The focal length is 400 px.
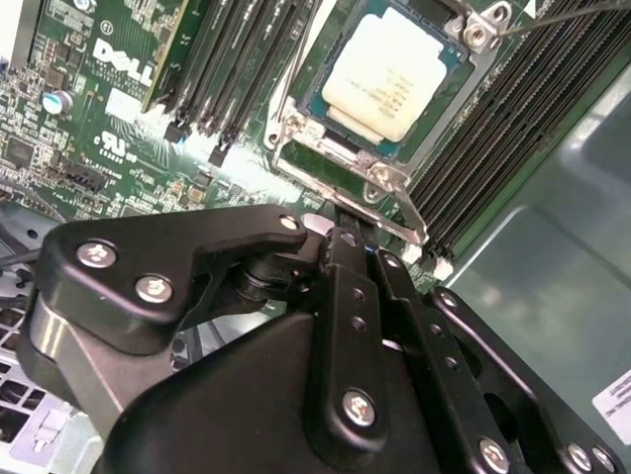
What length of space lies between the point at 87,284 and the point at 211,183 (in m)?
0.143

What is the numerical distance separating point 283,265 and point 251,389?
0.170 feet

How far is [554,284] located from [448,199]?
2.55 inches

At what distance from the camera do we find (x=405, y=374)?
0.087m

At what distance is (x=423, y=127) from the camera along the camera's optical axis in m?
0.188

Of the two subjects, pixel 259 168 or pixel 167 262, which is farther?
pixel 259 168

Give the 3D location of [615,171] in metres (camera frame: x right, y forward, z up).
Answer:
(0.124, 0.163, 0.027)

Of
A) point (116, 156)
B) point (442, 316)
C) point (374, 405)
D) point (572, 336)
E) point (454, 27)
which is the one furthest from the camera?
point (116, 156)

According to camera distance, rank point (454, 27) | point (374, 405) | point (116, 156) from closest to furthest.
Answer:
point (374, 405)
point (454, 27)
point (116, 156)

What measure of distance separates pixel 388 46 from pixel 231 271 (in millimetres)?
117

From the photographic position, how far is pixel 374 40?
16.4 centimetres

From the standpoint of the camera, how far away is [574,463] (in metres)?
0.078

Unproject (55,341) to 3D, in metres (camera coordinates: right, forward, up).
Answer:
(-0.046, 0.070, -0.018)

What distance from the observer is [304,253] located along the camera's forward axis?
0.120 m

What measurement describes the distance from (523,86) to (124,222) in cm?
17.8

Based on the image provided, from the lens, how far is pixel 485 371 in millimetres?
104

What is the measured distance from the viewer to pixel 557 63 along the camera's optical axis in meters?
0.175

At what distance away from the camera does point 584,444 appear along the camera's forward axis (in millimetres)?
85

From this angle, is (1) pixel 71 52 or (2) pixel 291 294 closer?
(2) pixel 291 294

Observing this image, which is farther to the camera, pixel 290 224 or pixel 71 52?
pixel 71 52

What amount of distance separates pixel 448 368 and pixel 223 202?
152 millimetres

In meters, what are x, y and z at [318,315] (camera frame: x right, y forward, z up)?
(0.001, 0.088, -0.017)

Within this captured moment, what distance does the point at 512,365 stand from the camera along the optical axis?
0.103m
